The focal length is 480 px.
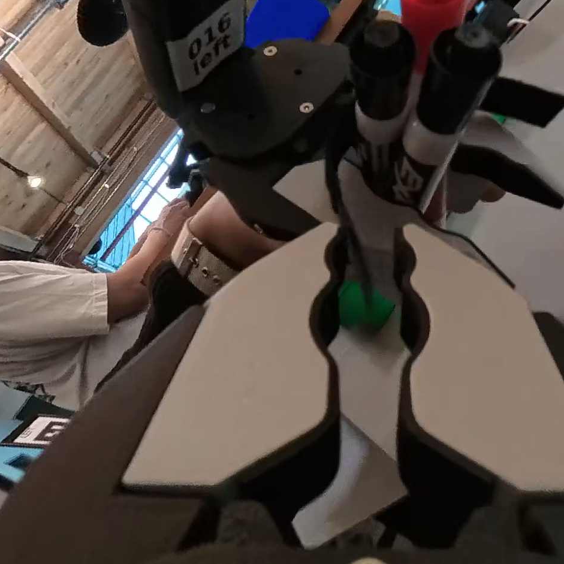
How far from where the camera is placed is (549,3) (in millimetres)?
556

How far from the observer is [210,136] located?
0.20 meters

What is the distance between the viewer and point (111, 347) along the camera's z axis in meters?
1.13

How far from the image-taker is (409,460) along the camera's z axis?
7.6cm

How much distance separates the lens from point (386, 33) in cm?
11.5

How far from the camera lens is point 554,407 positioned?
7.1cm

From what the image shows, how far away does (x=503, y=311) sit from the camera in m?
0.09

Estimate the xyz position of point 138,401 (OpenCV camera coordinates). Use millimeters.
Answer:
(-21, 18, 82)

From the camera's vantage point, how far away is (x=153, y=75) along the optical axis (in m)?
0.21

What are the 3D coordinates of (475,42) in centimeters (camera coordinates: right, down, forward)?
(4.5, -5.6, 10.3)

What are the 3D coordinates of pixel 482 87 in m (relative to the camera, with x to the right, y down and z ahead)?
(0.049, -0.048, 0.109)

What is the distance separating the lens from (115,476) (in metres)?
0.07
